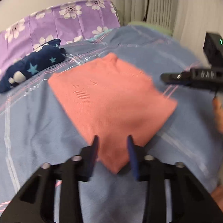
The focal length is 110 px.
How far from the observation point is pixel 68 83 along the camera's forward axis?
0.725 feet

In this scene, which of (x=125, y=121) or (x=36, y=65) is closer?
(x=125, y=121)

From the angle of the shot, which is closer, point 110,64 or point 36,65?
point 110,64

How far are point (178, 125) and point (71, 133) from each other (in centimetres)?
21.1

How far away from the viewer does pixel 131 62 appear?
31.6cm

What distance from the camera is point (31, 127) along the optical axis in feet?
0.60

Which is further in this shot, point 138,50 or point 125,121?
point 138,50

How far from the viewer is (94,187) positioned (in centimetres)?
12.4

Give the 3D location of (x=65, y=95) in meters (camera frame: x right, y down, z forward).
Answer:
(-0.095, -0.032, 0.203)

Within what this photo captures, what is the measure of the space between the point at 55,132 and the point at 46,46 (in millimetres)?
387

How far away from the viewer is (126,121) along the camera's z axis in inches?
6.26

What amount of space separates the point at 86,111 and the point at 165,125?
0.15 m

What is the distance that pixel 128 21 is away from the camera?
104.9cm

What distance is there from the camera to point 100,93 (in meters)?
0.19

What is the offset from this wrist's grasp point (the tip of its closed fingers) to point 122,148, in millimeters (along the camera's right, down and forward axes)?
(13, 16, 10)

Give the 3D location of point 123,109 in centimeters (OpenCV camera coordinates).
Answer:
(2.0, -0.3, 17.1)

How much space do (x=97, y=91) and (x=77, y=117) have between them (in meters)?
0.06

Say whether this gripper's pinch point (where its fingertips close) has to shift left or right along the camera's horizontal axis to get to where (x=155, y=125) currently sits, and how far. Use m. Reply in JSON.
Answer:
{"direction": "right", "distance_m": 0.070}

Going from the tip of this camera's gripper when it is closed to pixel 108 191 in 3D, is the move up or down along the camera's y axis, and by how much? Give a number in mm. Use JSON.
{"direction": "down", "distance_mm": 80}

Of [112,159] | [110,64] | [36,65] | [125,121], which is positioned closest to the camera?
[112,159]

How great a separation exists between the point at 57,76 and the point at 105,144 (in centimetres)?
22.0

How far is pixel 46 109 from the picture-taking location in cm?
21.5

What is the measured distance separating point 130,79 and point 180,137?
6.33 inches

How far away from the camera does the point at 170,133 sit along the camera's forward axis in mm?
177

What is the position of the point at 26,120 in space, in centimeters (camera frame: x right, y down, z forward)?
(-20.8, 2.2, 19.5)

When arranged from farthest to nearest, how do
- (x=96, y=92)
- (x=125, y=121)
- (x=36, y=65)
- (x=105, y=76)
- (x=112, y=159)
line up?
(x=36, y=65)
(x=105, y=76)
(x=96, y=92)
(x=125, y=121)
(x=112, y=159)

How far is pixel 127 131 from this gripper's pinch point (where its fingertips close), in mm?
32
